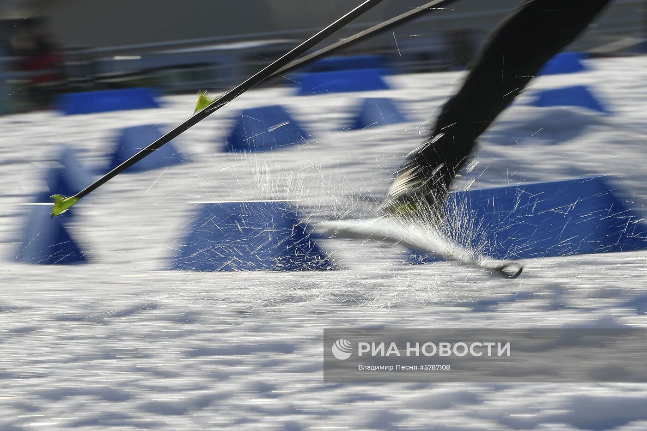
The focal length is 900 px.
Query: How far is the ski near (417, 242) from the blue padded block near (250, 240) in metres? Round it. Leave out the unit.
Result: 0.5
Query: Please report the distance between the lens and the blue padded block near (250, 240). [metres] Round it. Leave out the unit.
Result: 2.5
Query: In this picture, how far from the camera is the ski in metres? Round it. Leave out the unit.
Result: 2.3
